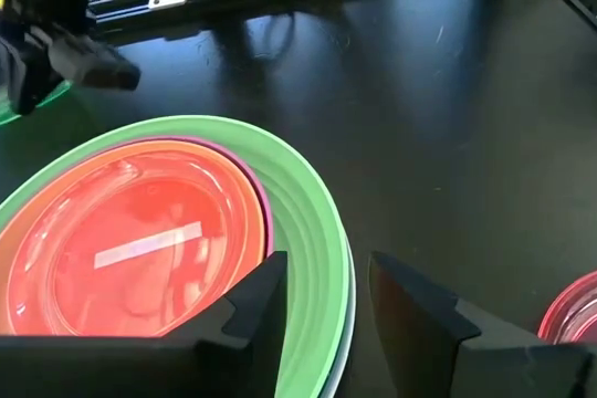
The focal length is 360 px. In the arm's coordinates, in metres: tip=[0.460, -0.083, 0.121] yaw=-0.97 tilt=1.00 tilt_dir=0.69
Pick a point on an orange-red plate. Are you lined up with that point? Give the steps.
Orange-red plate: pixel (125, 254)
Where the gripper would land if lowered vertically: (342, 355)
Offset right in the image ≈ -0.146 m
Offset up in the image ≈ 0.071 m
Image right, in the arm's axes = (cos(yaw), sin(yaw)) = (cos(-0.97), sin(-0.97)) = (0.565, -0.825)
Image up, in the arm's axes = (-sin(yaw), cos(yaw)) = (0.825, 0.565)
Move = offset right · image right + offset up · image up = -0.146 · (0.565, -0.825) + 0.071 · (0.825, 0.565) = (-0.024, 0.161) m
Goal = tip + move = (0.460, -0.083) + (-0.024, 0.161) = (0.436, 0.078) m
Distance to move = √((-0.024)² + 0.161²) = 0.163 m
Lined up (within 0.02 m)? 0.163 ≥ 0.02, so no
